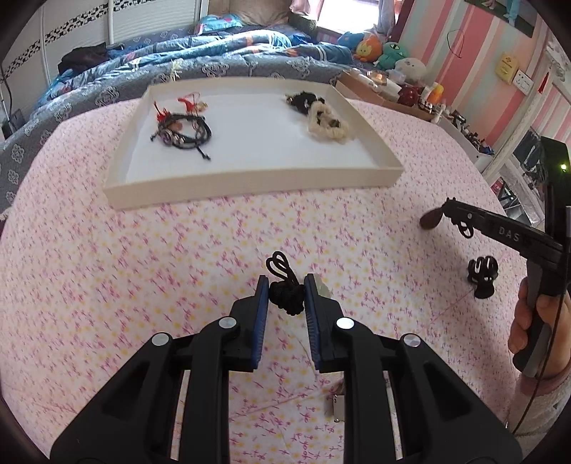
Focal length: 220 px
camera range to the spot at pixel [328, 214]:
21.9 cm
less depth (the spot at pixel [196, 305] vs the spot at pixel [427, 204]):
The spot at pixel [196, 305]
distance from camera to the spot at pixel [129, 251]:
15.5 cm
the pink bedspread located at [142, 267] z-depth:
15.2 cm
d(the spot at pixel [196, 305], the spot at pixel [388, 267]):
17.7 cm
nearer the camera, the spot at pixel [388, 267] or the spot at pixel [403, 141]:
The spot at pixel [388, 267]
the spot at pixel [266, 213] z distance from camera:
20.4 cm
